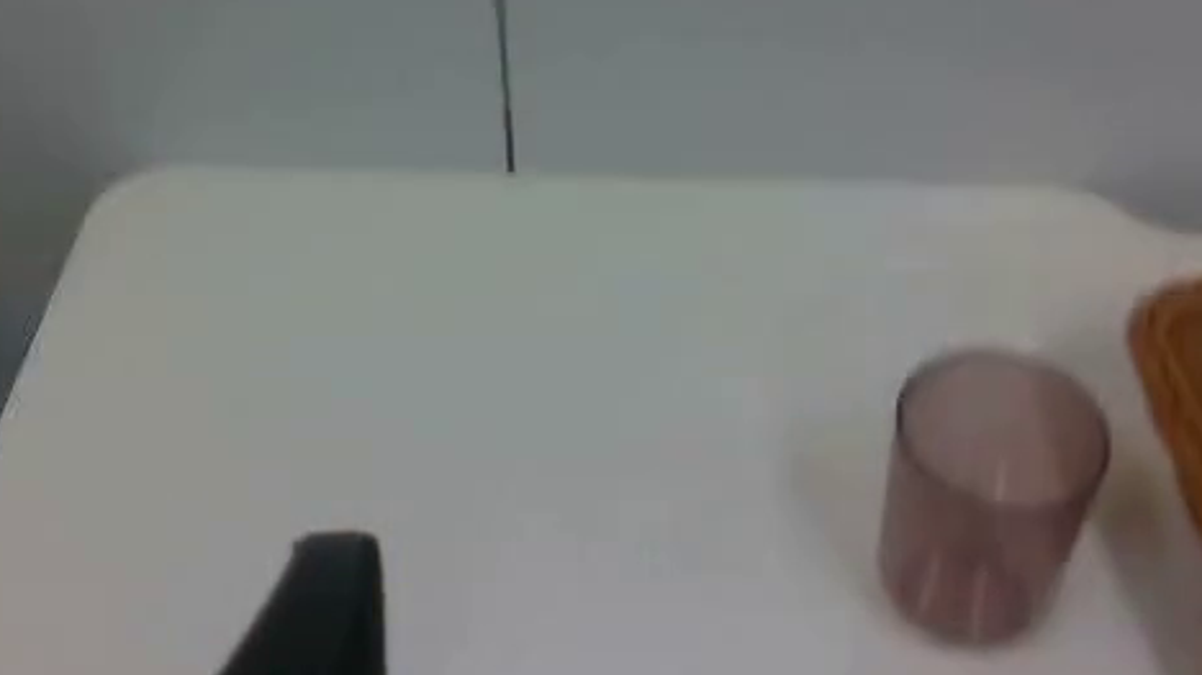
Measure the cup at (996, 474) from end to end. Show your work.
Real size ≈ 10.8 cm
Opposite edges: (975, 645), (1012, 355)
Size in the image = sqrt((1012 - 975)^2 + (645 - 355)^2) = 292 px
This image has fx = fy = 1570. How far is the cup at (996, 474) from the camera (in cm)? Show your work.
Distance from the camera = focal length * real size / size in the image = 1570 * 10.8 / 292 = 58.1 cm
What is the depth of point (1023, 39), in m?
0.702
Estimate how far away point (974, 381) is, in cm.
55.9
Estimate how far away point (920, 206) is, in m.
0.751
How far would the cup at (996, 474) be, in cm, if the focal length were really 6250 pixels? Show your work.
Distance from the camera = focal length * real size / size in the image = 6250 * 10.8 / 292 = 231.2 cm
